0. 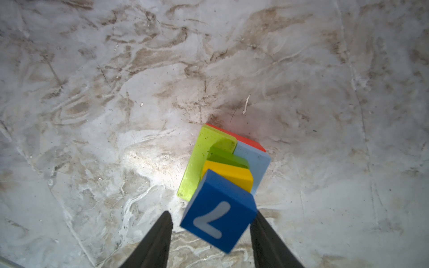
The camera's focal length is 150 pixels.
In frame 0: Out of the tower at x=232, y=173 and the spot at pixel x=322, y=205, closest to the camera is the tower at x=232, y=173.
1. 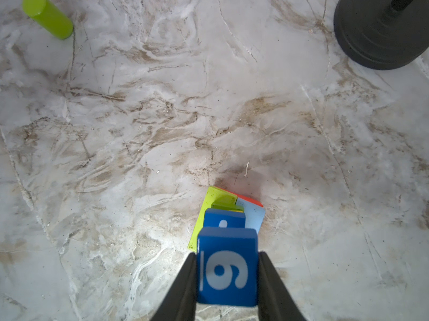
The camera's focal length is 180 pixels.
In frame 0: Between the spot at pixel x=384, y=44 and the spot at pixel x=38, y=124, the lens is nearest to the spot at pixel x=384, y=44.
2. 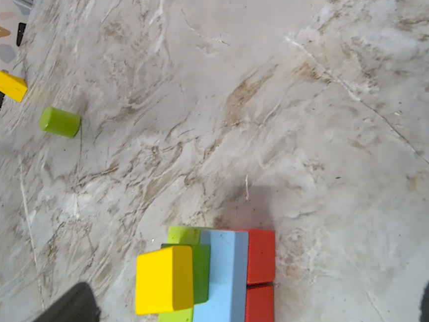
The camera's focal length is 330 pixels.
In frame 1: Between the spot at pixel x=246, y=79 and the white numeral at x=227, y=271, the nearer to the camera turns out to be the white numeral at x=227, y=271.
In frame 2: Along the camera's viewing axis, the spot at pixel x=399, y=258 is 181 millimetres out.
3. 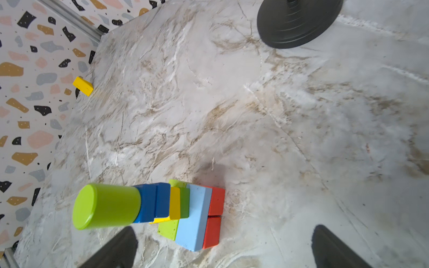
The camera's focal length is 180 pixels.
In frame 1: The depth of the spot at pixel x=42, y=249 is 246 millimetres.
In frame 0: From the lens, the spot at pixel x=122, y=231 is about 188 millimetres away.
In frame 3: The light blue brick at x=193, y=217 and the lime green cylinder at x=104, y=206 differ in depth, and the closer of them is the lime green cylinder.
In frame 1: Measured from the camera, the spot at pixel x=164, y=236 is 226 millimetres away.
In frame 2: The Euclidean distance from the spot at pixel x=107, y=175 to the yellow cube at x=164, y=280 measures 228 millimetres.
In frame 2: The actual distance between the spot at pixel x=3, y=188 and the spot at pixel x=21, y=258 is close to 155 millimetres.
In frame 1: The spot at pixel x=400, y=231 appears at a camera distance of 189 millimetres.
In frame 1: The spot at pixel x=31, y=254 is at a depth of 248 millimetres.
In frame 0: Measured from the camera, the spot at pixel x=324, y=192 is 162 millimetres away.
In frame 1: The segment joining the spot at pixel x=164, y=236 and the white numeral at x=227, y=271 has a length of 161 millimetres.
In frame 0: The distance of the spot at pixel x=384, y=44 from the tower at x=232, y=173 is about 183 millimetres.
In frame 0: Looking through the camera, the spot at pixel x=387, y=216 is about 161 millimetres away.
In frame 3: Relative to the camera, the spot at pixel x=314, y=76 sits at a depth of 213 millimetres.
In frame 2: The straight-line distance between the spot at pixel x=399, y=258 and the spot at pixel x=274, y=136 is 113 millimetres.
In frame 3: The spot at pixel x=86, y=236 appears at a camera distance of 376 millimetres.
